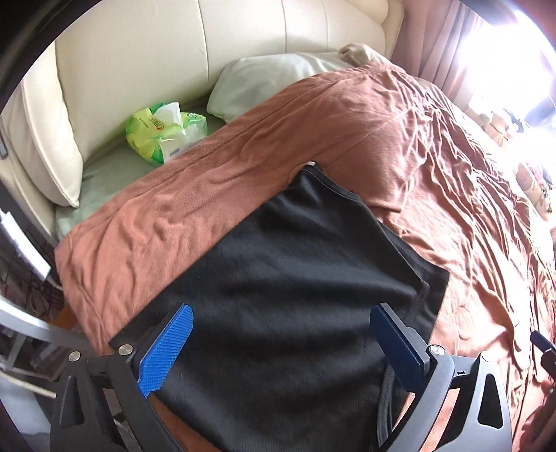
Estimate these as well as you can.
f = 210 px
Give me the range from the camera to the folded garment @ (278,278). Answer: 18.9 cm.
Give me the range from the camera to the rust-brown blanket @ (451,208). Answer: 31.0 cm.
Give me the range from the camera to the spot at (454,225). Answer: 29.3 cm.
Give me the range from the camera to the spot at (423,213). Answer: 28.3 cm.
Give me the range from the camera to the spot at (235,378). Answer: 13.7 cm.
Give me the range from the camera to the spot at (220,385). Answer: 13.2 cm.
